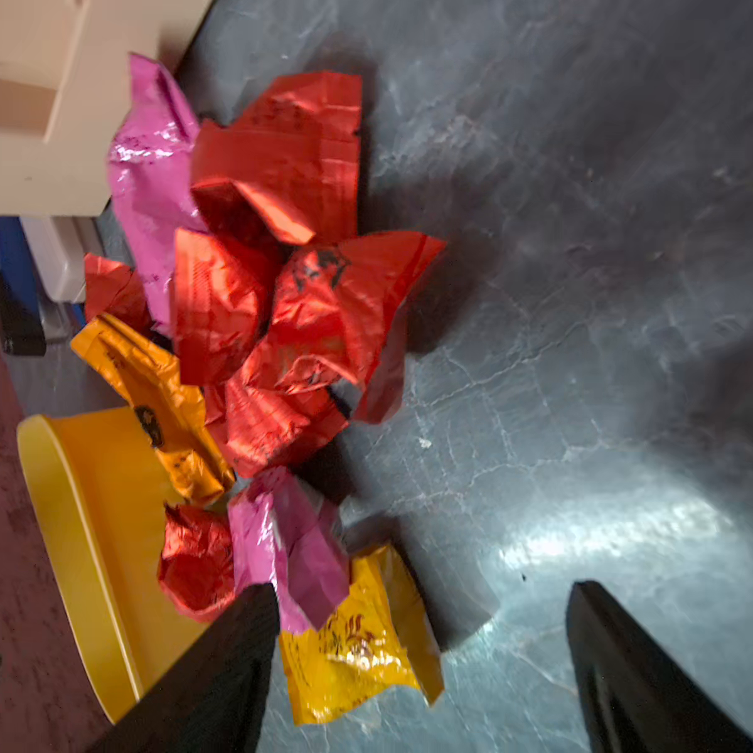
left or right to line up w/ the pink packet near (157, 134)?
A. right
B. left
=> B
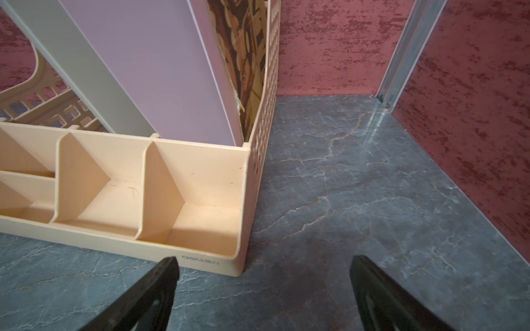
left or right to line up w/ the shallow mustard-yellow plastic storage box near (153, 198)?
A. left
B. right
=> A
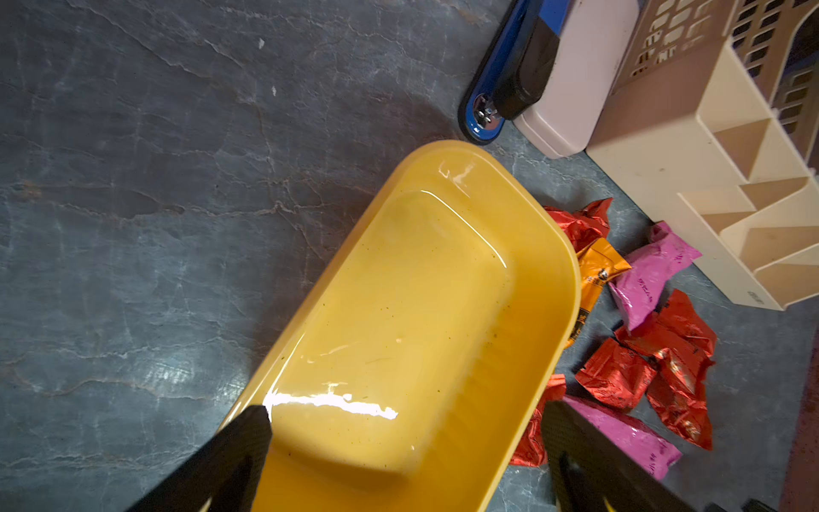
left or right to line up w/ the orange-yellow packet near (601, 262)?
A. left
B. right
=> B
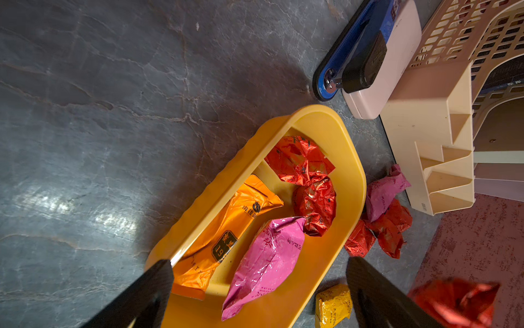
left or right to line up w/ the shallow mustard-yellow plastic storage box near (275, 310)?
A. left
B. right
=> B
